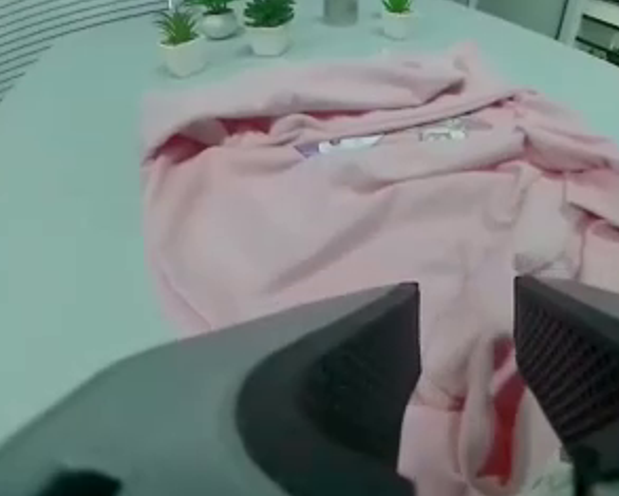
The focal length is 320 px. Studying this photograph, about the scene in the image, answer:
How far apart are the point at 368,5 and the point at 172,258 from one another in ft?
2.322

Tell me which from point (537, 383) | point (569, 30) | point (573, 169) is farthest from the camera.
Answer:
point (569, 30)

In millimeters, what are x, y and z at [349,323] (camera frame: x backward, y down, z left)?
(-94, 21, -10)

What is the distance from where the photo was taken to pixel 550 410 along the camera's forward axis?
8.6 centimetres

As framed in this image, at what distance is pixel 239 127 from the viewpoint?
0.888 ft

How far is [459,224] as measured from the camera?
198 millimetres

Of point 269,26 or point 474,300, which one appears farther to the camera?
point 269,26

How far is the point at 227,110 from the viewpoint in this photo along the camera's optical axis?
25.6cm

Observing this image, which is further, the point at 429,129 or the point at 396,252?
the point at 429,129

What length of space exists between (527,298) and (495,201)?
0.129 meters

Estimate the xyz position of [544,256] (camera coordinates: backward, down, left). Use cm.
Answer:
(-16.5, 1.5, -13.8)

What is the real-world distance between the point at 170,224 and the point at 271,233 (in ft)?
0.231

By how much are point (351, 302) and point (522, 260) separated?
0.413 feet

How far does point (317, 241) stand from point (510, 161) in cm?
15.9

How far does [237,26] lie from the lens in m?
0.506

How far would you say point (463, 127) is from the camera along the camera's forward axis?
0.261m

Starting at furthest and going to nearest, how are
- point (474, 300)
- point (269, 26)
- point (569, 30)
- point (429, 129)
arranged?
point (569, 30), point (269, 26), point (429, 129), point (474, 300)

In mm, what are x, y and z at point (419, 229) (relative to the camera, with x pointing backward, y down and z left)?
(-203, -10, -69)

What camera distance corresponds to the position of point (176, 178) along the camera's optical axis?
10.03 inches

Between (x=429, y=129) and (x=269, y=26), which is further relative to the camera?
(x=269, y=26)

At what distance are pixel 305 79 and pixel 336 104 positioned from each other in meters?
0.040

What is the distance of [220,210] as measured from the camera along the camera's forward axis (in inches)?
9.45

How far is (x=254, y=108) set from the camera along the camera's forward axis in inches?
10.25
